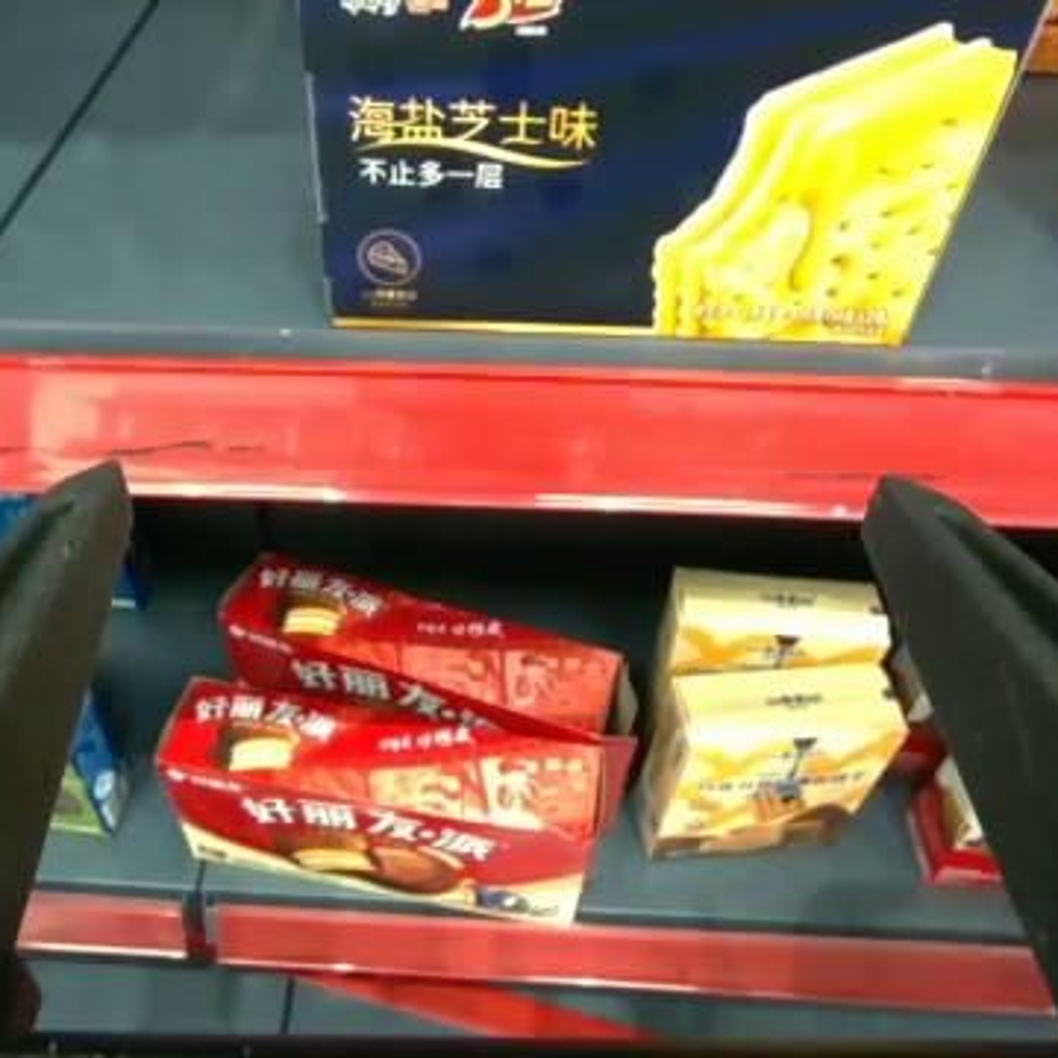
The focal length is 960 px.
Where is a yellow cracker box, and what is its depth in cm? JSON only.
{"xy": [777, 739], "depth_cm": 50.4}
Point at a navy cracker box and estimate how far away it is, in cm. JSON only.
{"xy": [621, 166], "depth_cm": 23.2}
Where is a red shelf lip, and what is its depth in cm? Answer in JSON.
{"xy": [339, 430], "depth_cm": 27.6}
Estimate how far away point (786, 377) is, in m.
0.262
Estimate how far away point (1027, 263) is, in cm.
29.1
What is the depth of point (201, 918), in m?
0.586
